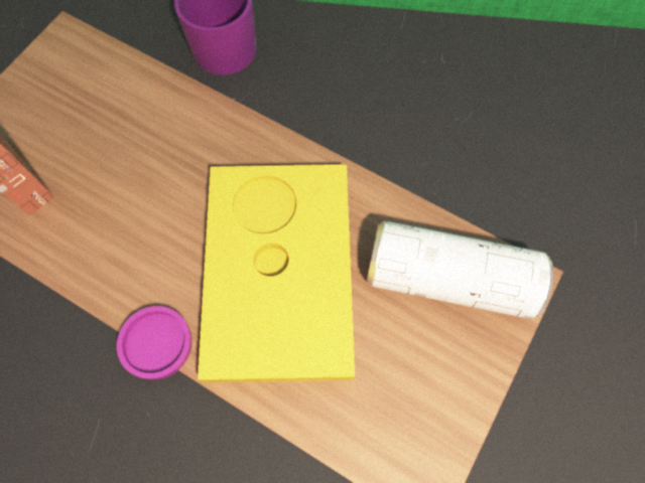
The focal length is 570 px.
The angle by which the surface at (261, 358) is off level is 0°.
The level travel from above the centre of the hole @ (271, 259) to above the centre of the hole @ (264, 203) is 5cm.
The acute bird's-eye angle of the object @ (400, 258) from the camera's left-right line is 12°.
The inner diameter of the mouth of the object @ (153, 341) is 5cm.
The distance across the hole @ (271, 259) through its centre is 3cm.
